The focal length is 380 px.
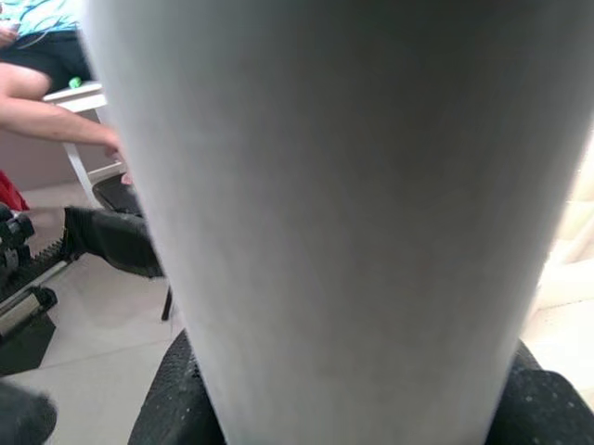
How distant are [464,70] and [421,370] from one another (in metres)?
0.041

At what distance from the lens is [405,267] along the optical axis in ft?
0.152

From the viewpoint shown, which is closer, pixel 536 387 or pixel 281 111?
pixel 281 111

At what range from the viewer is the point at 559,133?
0.044 m

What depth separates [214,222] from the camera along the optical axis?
0.048m

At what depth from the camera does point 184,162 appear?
1.81 inches

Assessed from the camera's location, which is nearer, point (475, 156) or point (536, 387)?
point (475, 156)

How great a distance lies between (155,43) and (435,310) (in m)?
0.047

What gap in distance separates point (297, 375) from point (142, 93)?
0.146 ft

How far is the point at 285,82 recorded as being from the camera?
0.132ft

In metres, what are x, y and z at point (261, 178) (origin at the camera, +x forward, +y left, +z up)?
(0.044, 0.004, 0.005)

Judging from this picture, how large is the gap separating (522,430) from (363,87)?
6.0 centimetres

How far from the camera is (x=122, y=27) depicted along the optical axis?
0.135 feet

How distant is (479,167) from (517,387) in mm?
44

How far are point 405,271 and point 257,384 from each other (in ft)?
0.101

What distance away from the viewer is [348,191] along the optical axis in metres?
0.043

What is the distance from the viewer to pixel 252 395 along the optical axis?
61 millimetres

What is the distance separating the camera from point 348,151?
4.1cm

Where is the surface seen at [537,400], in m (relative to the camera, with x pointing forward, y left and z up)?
(0.061, -0.040, -0.030)

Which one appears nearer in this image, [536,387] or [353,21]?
[353,21]

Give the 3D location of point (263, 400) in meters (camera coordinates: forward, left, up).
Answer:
(0.061, 0.006, -0.030)
